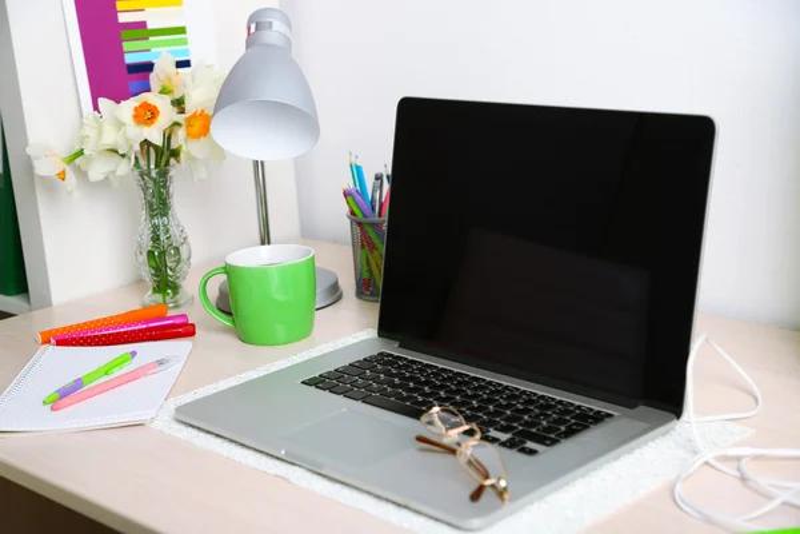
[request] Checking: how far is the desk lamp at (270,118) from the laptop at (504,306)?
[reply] 1 foot
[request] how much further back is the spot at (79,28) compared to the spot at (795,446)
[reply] 1 foot
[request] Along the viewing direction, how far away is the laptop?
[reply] 4 feet
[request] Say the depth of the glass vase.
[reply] 5 feet
